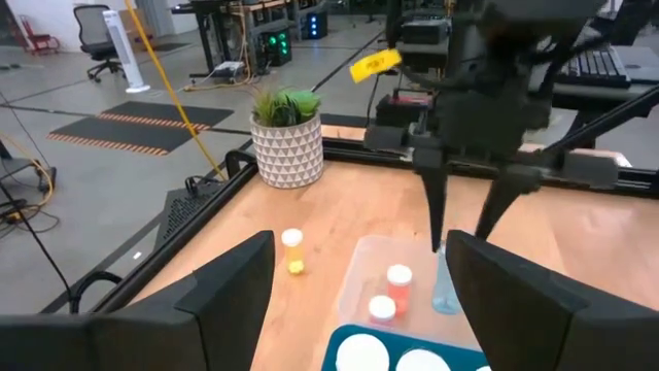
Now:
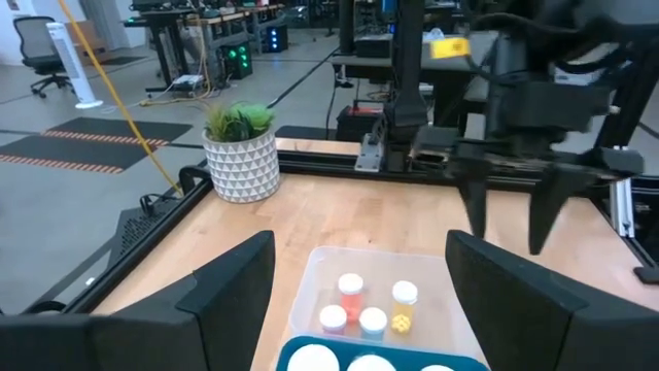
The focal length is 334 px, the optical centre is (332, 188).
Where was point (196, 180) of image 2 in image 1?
[241, 164]
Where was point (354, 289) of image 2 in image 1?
[403, 280]
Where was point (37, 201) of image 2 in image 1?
[92, 179]
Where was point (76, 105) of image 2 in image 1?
[126, 90]
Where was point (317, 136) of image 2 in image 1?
[359, 124]
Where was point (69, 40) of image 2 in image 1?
[122, 27]
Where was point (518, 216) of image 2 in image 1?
[577, 215]
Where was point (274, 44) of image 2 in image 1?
[313, 31]
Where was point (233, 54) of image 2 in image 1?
[273, 40]
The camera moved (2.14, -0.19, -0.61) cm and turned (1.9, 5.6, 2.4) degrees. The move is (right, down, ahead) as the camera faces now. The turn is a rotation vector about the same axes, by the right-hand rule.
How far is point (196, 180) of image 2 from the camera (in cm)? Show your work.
Match in image 1: (241, 164)
Lens distortion: small
With the camera's turn undone = (241, 164) rotated by (-1.9, -5.6, -2.4) degrees = (204, 179)
Shift in x = 204 − 196 = 8 px, too small to triangulate
Depth ≈ 68.8 cm
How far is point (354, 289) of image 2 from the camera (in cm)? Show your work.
Match in image 1: (403, 280)
Lens distortion: small
With the camera's turn undone = (403, 280) rotated by (-1.9, -5.6, -2.4) degrees = (374, 288)
Shift in x = 374 − 354 = 20 px
Pixels from centre = 374 − 332 = 42 px
Depth = (focal length × move right − pixels from centre × move ahead) ÷ shift = (334 × 2.14 − 42 × (-0.61)) ÷ 20 = (714.76 − (-25.62)) ÷ 20 = 740.38 ÷ 20 = 37.0 cm
